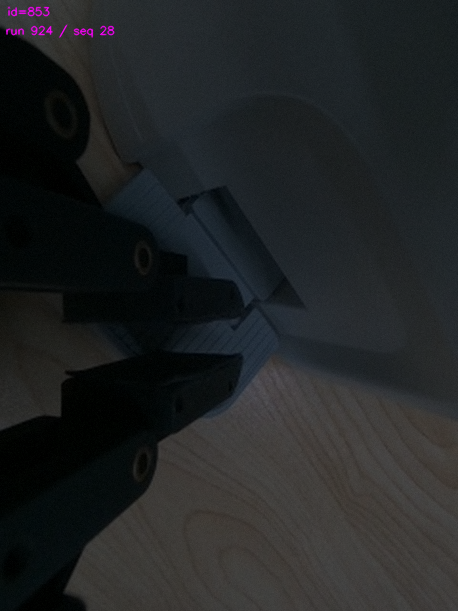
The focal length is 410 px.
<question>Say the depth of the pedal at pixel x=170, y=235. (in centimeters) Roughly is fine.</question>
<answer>10 cm.</answer>
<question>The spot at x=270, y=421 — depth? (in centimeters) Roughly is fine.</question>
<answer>15 cm.</answer>
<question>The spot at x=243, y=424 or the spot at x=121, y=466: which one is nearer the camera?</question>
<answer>The spot at x=121, y=466.</answer>
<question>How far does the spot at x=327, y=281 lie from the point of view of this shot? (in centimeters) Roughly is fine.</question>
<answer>9 cm.</answer>
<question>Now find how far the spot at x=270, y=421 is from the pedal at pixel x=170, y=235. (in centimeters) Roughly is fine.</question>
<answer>9 cm.</answer>
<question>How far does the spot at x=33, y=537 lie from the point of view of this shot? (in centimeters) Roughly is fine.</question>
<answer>5 cm.</answer>
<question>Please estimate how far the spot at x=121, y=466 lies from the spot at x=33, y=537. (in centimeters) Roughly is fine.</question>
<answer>2 cm.</answer>
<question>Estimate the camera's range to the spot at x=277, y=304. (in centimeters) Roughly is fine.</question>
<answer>12 cm.</answer>
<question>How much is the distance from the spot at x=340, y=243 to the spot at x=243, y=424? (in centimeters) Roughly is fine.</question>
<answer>9 cm.</answer>
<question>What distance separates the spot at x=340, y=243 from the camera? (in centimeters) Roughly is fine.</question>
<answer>8 cm.</answer>
